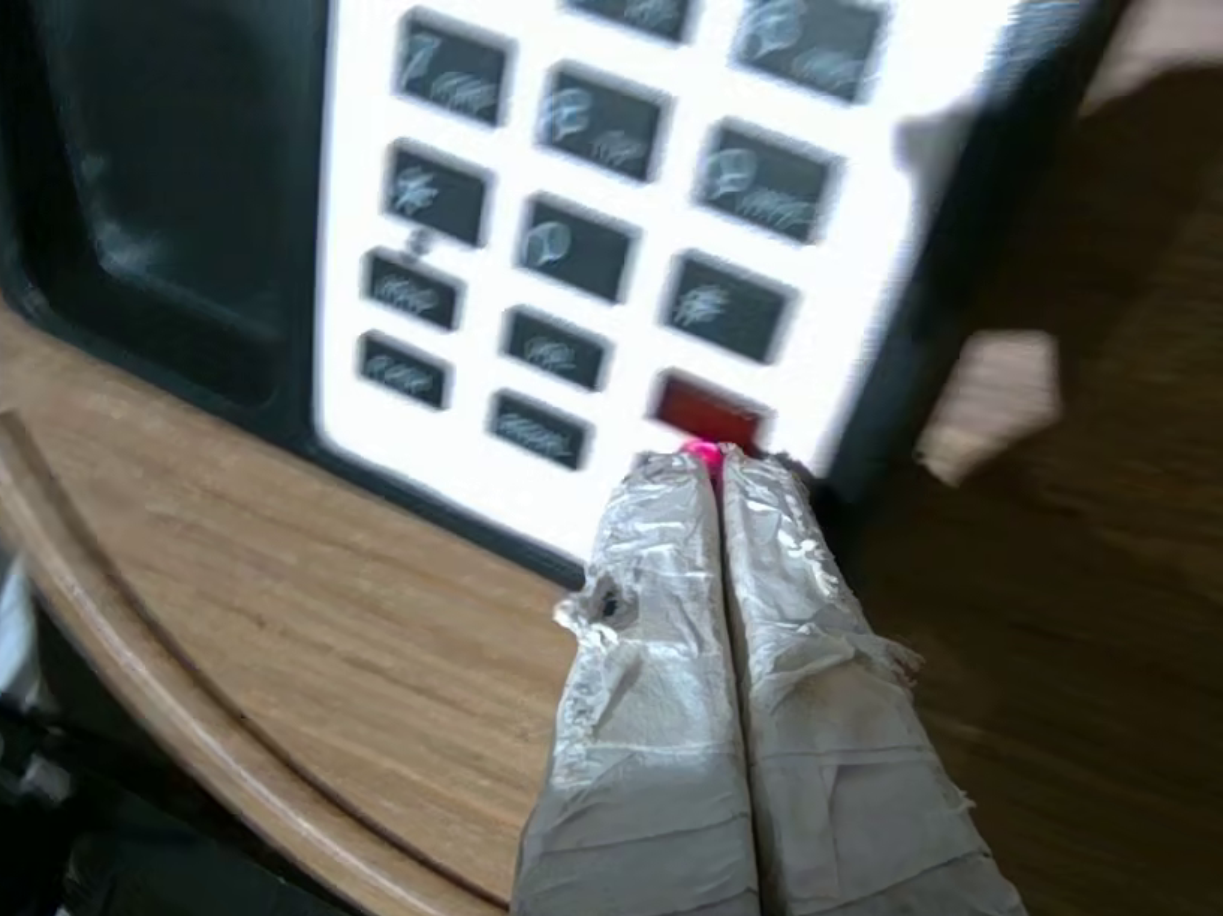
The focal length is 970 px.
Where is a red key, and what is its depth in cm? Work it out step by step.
Pixel: (707, 407)
Edge pixels: (660, 392), (758, 441)
Size in the image = sqrt((758 - 660)**2 + (441 - 392)**2) = 110 px
Physical size ~ 1.3 cm
Depth = focal length * physical size / size in the image = 970 * 1.3 / 110 = 11.5 cm
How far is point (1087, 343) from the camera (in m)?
0.13
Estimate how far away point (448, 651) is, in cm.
18.5
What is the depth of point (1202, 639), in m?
0.14
